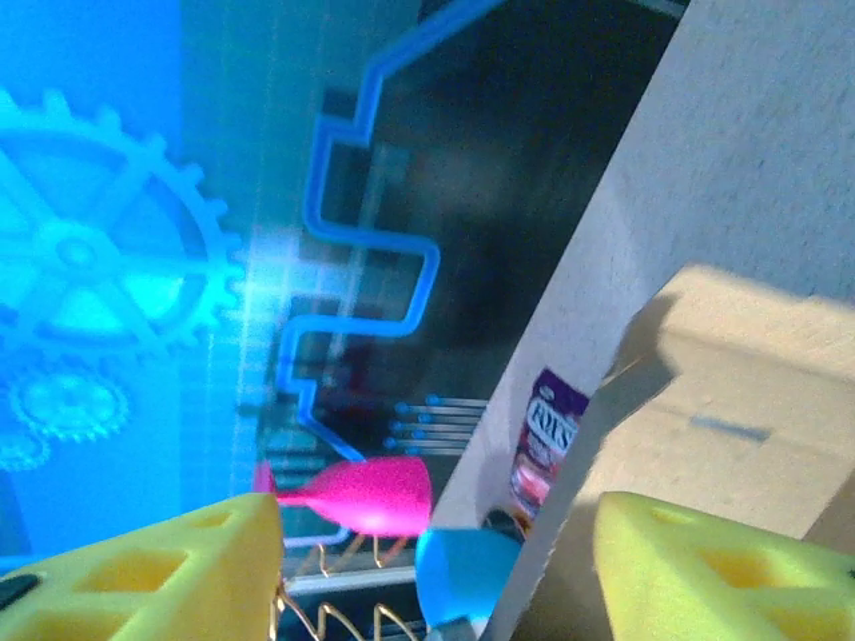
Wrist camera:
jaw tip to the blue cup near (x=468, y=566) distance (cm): 39
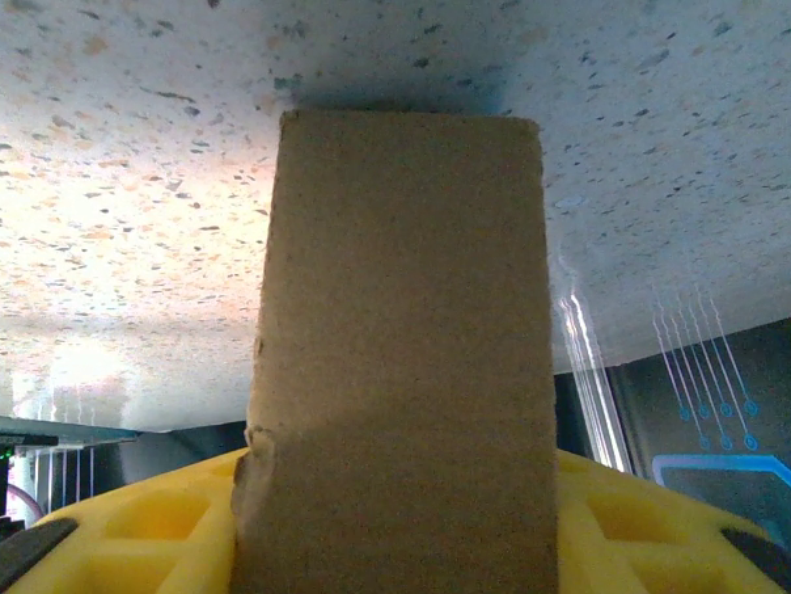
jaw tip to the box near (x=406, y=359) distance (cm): 3
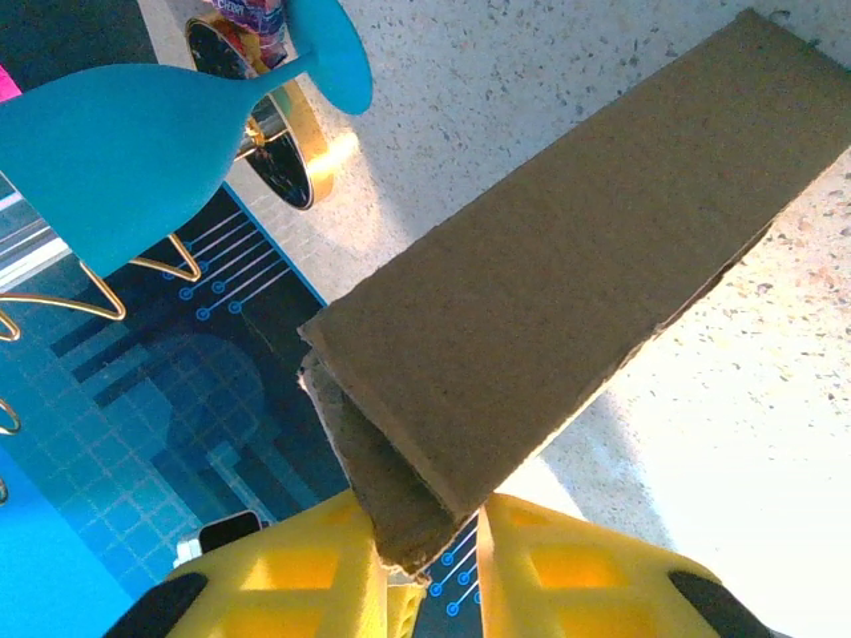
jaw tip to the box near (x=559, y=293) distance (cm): 5
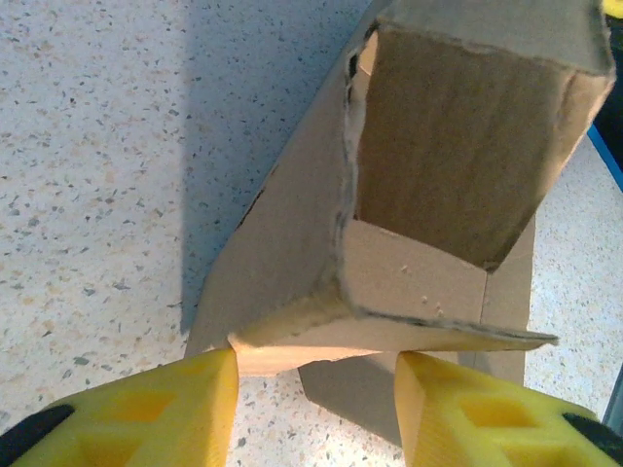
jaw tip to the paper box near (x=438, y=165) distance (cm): 6
